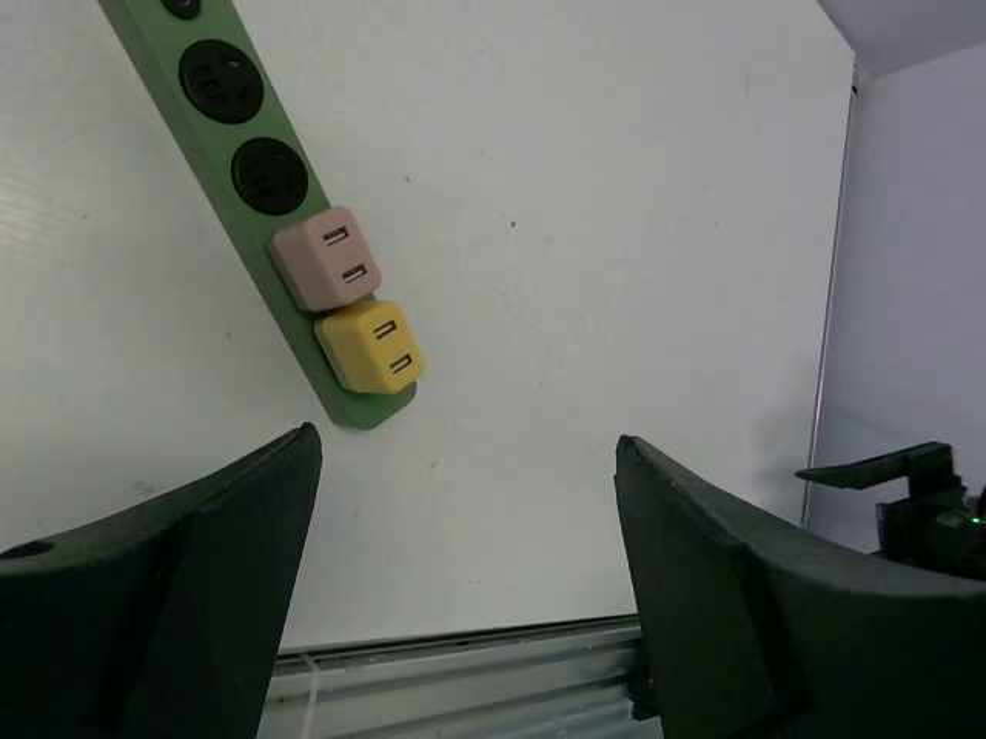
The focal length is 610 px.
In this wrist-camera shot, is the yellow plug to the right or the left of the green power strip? right
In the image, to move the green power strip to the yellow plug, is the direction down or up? down
